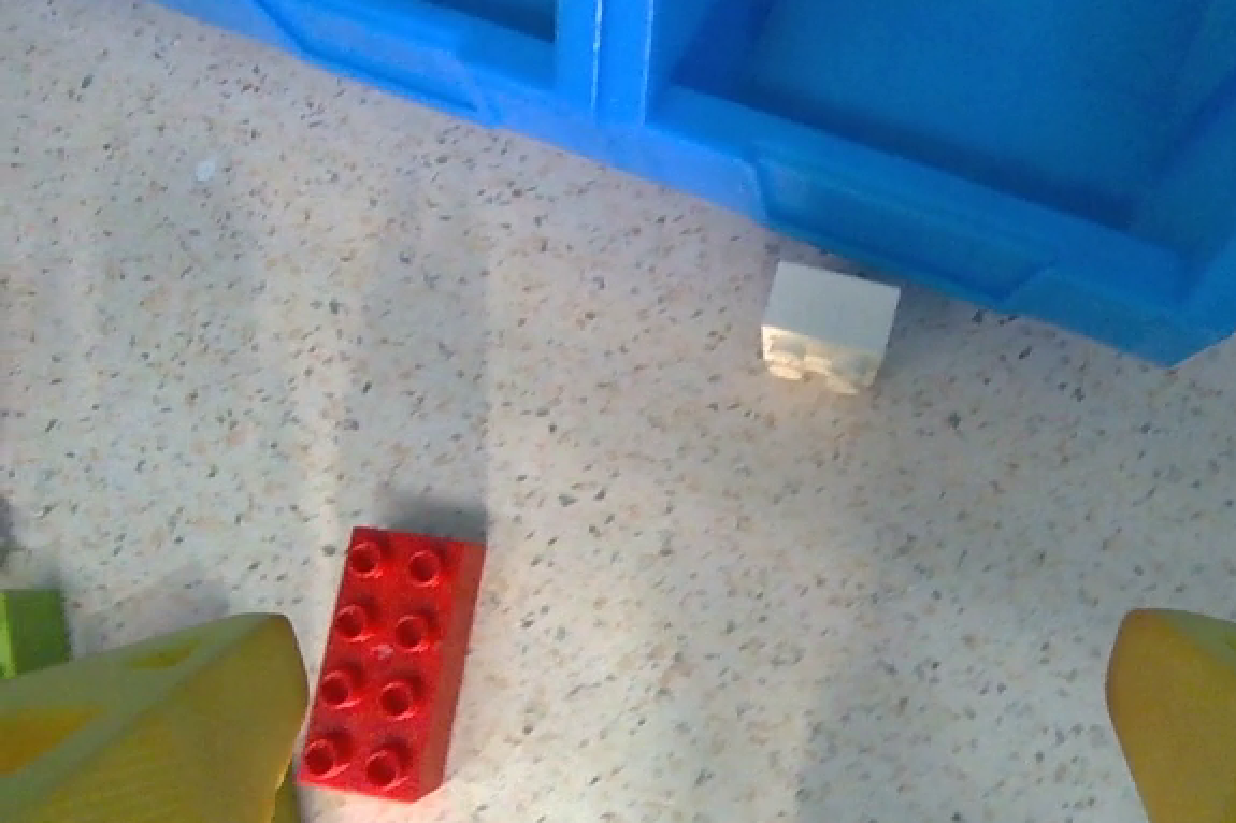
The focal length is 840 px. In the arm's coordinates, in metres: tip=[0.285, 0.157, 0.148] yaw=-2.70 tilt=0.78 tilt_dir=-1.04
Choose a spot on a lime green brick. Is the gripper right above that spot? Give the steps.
Lime green brick: pixel (31, 613)
Going straight down, the gripper lands at: (748, 633)
Error right in the image ≈ -0.201 m
Error up in the image ≈ 0.007 m
Image right, in the arm's axes = (cos(yaw), sin(yaw)) = (cos(-2.70), sin(-2.70)) = (-0.904, -0.427)
Image up, in the arm's axes = (-sin(yaw), cos(yaw)) = (0.427, -0.904)
Move = error right × image right + error up × image up = -0.201 × (-0.904, -0.427) + 0.007 × (0.427, -0.904) = (0.185, 0.079) m
Target = tip + move = (0.285, 0.157) + (0.185, 0.079) = (0.470, 0.236) m
Length of the move = √(0.185² + 0.079²) = 0.201 m
Lined up (within 0.02 m)? 0.201 ≥ 0.02, so no
